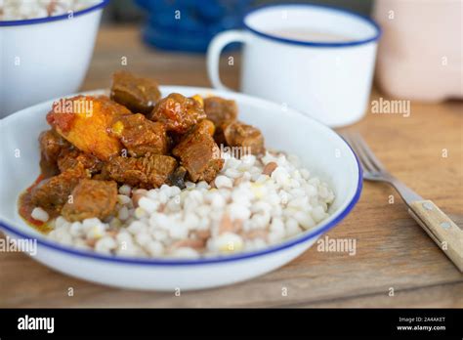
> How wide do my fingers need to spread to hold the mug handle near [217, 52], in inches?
1.1 inches
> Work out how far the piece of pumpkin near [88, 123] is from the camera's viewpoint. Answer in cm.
56.8 centimetres
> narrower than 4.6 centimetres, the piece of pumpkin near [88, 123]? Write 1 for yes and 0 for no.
1
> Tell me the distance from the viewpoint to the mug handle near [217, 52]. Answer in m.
0.699 metres
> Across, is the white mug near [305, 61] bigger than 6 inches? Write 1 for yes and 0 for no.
0
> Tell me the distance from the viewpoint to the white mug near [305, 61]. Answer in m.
0.661 metres
